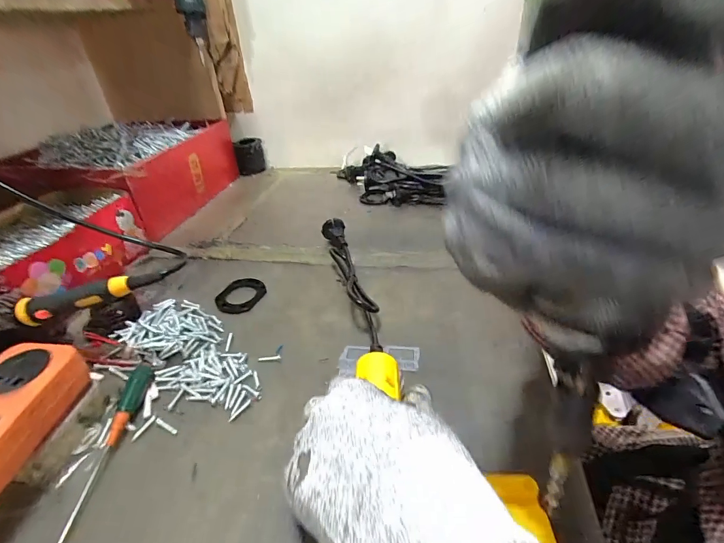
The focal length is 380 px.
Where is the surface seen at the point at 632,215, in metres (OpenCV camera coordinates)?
(0.069, -0.014, 0.101)

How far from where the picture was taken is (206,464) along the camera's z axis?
0.268m

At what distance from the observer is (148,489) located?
0.253 metres

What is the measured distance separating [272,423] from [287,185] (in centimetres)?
50.4

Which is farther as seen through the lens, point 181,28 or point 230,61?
point 230,61

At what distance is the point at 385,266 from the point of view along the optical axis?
47.4 centimetres

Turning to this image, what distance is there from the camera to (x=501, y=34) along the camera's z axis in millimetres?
894

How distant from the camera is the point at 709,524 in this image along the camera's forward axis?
0.865 feet

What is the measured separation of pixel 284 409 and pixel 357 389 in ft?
0.382

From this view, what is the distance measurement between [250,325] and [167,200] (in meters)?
0.319

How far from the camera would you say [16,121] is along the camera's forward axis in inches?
27.75

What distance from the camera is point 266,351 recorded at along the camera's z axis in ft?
1.186

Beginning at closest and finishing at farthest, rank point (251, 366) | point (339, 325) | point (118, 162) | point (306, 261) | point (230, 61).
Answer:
point (251, 366)
point (339, 325)
point (306, 261)
point (118, 162)
point (230, 61)

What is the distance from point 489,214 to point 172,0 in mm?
626

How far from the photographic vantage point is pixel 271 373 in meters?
0.339

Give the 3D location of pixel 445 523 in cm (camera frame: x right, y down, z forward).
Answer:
(3.3, 9.9, 14.9)

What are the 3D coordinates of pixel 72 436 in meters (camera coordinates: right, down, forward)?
(-0.217, 0.124, 0.274)

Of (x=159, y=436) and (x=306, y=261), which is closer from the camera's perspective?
(x=159, y=436)

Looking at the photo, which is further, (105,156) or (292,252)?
(105,156)

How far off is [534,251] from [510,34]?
1.008 meters

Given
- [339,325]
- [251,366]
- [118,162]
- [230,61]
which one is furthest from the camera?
[230,61]

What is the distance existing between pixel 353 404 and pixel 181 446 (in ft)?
0.534

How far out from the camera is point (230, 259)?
50.4cm
